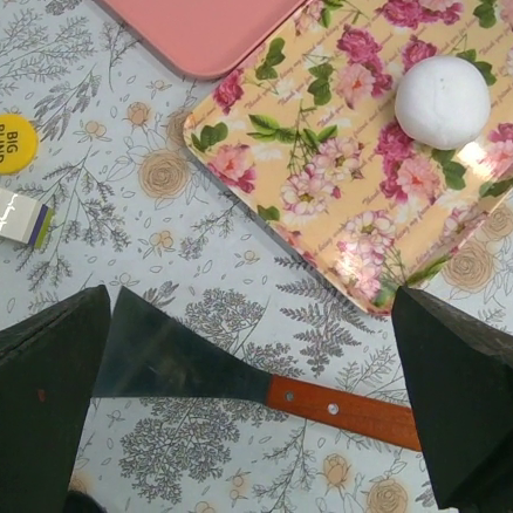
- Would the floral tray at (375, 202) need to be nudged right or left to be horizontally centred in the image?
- Left.
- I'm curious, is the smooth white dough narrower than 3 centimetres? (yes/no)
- No.
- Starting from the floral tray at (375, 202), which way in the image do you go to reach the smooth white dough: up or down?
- Up.
